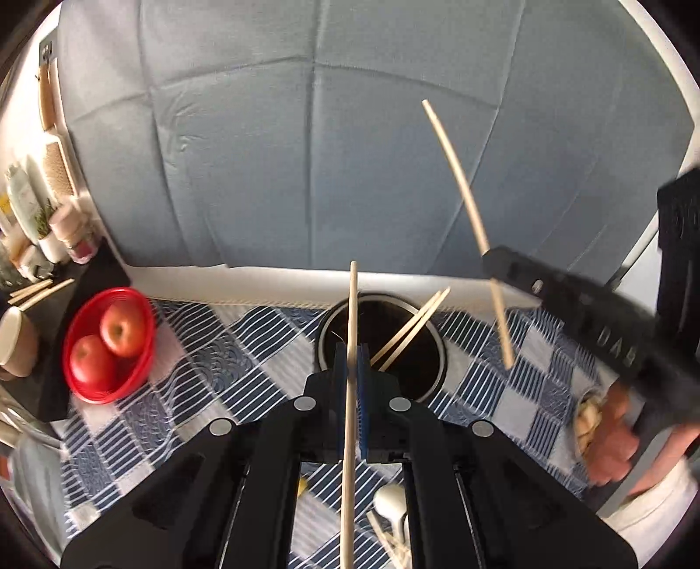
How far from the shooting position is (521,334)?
41.4 centimetres

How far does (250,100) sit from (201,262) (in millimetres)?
286

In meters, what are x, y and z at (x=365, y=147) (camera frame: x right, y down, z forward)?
(0.017, -0.152, 0.272)

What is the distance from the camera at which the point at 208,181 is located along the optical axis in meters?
0.292

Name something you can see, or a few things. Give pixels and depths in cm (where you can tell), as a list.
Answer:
- dark cylindrical utensil holder (426, 377)
- desk (244, 346): 34.3 cm
- wooden chopstick (352, 315)

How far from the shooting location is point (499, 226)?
36.5 centimetres

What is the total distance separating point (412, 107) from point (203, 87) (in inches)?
8.87

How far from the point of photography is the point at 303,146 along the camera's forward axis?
269 millimetres

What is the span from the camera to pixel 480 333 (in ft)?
1.342

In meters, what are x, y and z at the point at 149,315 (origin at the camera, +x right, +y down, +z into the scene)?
(-0.267, 0.042, 0.285)

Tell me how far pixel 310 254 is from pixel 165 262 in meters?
0.271

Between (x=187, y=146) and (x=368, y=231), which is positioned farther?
(x=368, y=231)

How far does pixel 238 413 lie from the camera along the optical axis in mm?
285

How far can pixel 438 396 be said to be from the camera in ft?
1.099

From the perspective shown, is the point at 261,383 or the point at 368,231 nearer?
the point at 261,383

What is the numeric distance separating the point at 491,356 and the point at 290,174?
0.396 m

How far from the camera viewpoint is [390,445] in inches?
2.63

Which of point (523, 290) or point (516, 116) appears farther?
point (516, 116)
